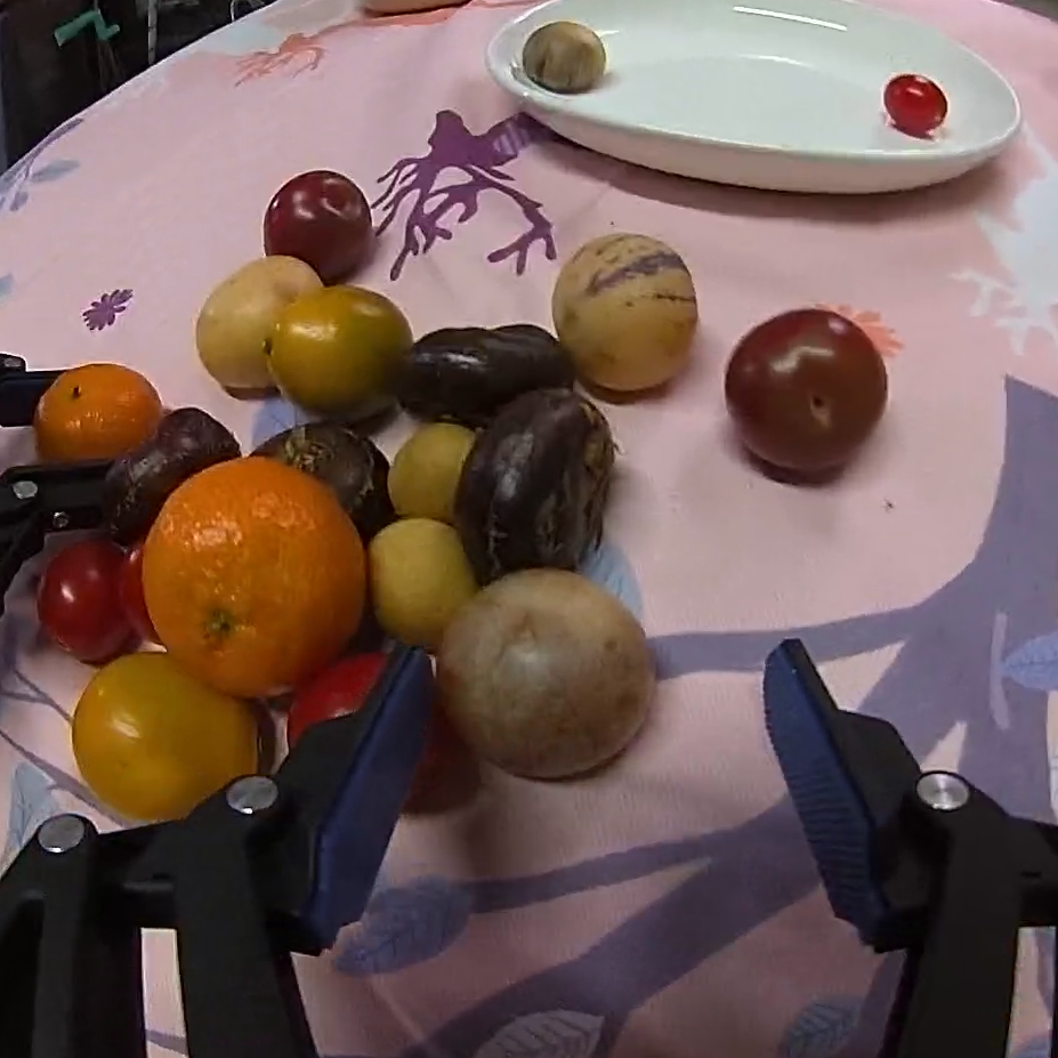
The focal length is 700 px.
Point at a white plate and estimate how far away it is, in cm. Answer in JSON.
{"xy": [733, 80], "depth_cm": 31.3}
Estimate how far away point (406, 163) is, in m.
0.262
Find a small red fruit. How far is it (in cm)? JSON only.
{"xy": [917, 106], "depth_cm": 26.2}
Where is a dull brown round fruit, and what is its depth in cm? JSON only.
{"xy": [542, 662], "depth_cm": 11.9}
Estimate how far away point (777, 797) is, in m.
0.127
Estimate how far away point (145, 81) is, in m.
0.399
